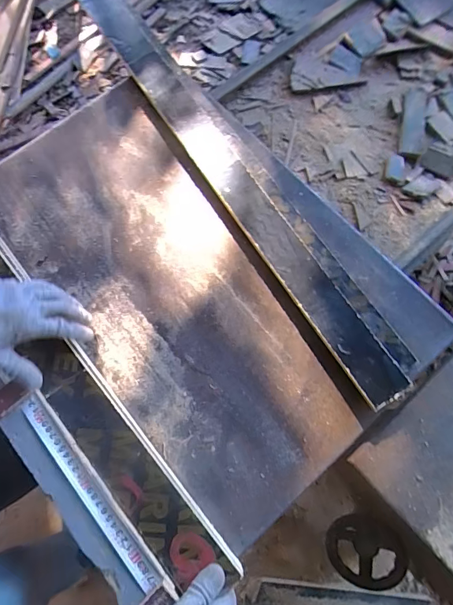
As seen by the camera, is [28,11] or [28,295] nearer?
[28,295]

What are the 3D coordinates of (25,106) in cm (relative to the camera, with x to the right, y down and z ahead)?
(-79.3, -77.3, 151.6)

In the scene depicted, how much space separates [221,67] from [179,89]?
3.462 ft

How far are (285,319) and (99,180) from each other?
1.284 ft

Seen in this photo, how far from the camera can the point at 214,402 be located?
21.37 inches

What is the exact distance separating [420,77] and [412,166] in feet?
0.720

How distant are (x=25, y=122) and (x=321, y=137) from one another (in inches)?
49.46

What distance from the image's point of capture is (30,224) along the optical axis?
63.4cm

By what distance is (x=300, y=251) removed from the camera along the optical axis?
22.54 inches

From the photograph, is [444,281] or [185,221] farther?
[444,281]

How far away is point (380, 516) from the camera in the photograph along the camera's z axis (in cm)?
62.2

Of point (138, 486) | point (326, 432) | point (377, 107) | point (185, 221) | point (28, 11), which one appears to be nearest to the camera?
point (138, 486)

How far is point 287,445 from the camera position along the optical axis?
52.4 cm

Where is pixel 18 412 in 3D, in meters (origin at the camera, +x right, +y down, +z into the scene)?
(-0.263, 0.139, 0.485)

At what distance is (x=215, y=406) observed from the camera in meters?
0.541

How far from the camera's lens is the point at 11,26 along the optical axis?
1.524 meters

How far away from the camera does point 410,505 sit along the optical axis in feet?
1.639

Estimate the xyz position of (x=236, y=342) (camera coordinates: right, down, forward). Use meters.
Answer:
(0.014, 0.059, 0.568)

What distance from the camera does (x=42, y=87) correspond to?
1559mm

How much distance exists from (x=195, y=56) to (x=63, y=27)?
607 mm

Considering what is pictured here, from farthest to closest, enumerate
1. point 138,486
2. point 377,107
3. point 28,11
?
point 28,11
point 377,107
point 138,486

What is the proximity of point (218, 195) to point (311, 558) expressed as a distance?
3.346 feet
